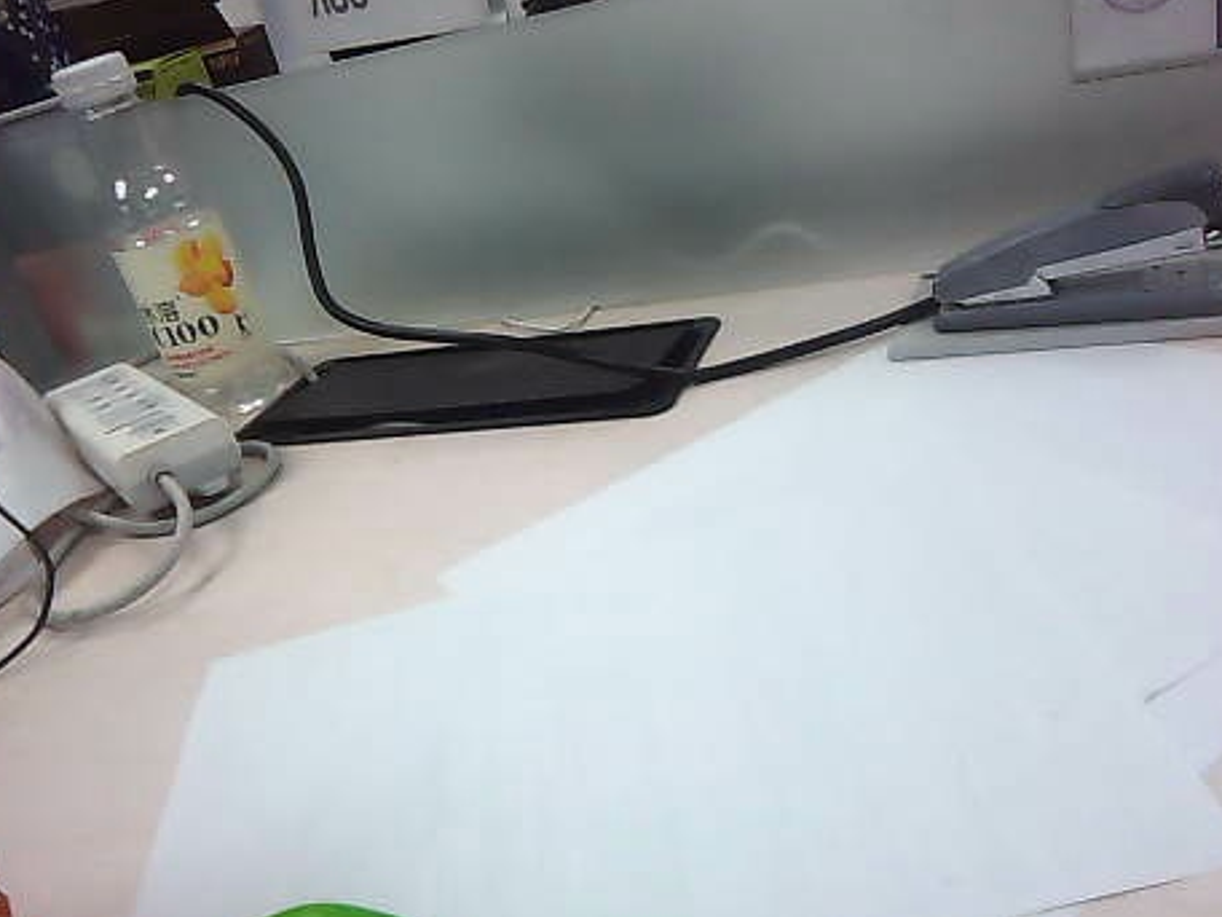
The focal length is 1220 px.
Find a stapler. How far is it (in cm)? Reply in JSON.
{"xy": [1150, 261], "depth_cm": 52.0}
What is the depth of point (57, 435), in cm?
65.3
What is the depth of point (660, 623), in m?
0.43
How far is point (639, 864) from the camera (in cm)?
33.3
